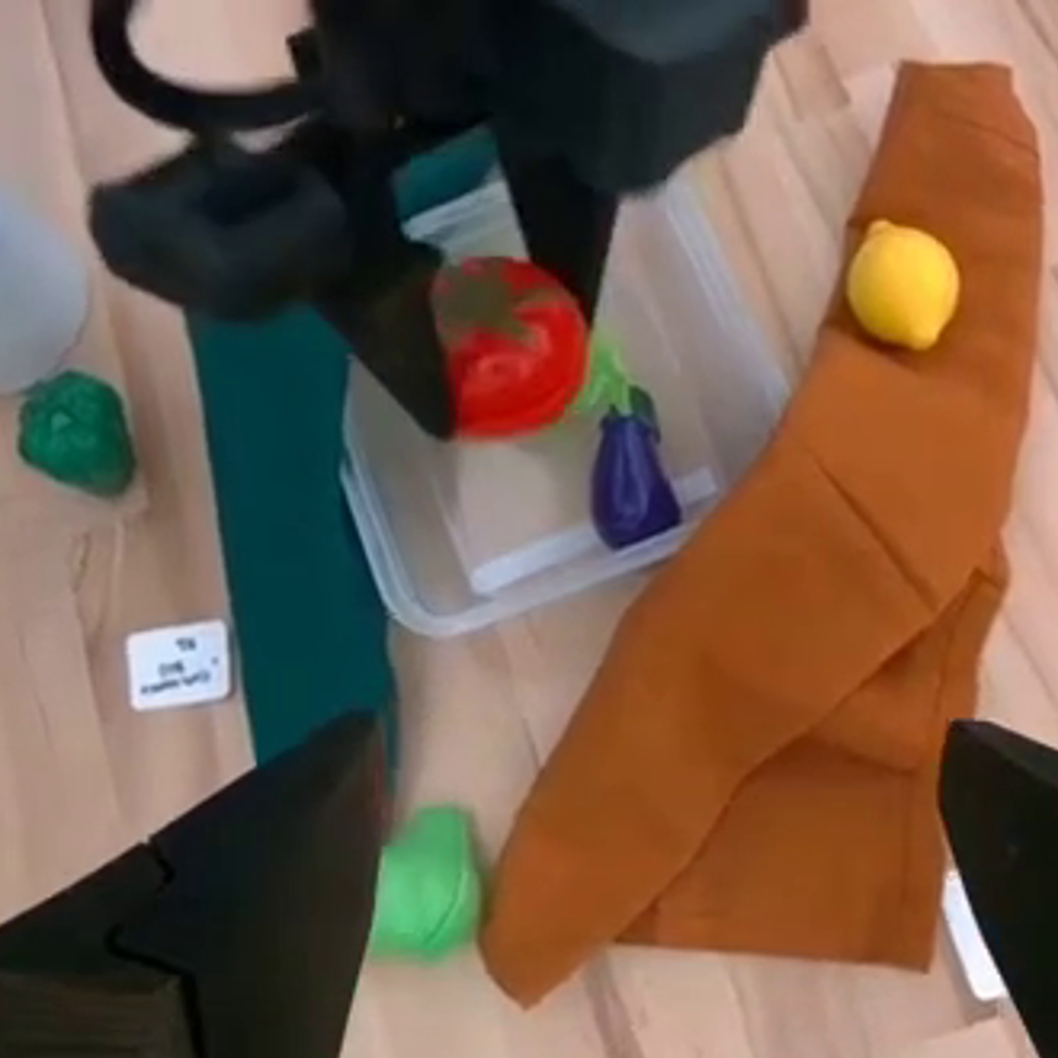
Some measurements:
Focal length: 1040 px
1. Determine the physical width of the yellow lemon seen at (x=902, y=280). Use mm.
Approx. 47mm.
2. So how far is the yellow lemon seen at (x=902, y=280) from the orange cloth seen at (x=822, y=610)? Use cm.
Approx. 14.8cm.
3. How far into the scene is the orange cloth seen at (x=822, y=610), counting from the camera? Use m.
Approx. 0.380m.
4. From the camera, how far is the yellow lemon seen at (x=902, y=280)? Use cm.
Approx. 42.4cm.
